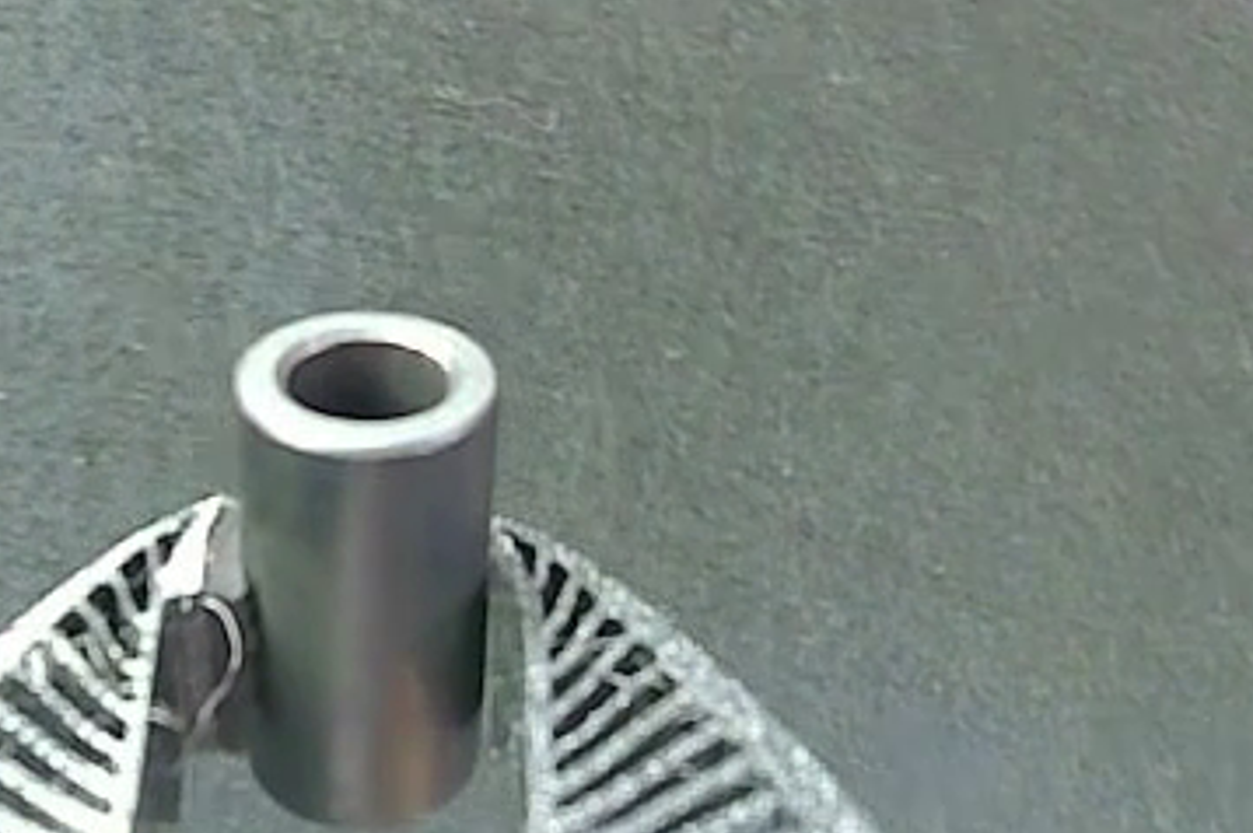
Give me the depth of the upright sleeve. (Unit: inches) Answer in a sentence.
=> The range from the camera to the upright sleeve is 4.1 in.
For a two-finger grasp, how wide is the upright sleeve? (Unit: inches) Answer in a sentence.
=> The upright sleeve is roughly 0.7 in across.
